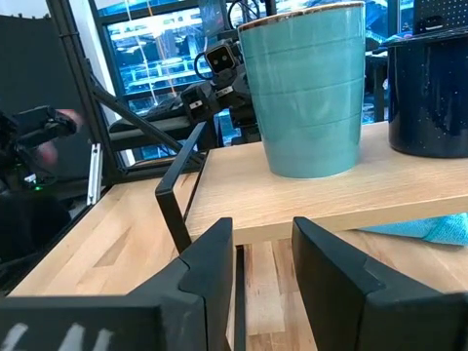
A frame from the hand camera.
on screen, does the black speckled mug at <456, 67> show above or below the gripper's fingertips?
Above
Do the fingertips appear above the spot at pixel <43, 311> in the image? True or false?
True
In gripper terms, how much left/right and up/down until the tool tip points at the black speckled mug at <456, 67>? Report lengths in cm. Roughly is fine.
14 right, 5 up
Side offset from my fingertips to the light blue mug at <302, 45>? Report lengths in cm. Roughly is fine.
3 right
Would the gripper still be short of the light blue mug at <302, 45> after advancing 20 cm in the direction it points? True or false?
False
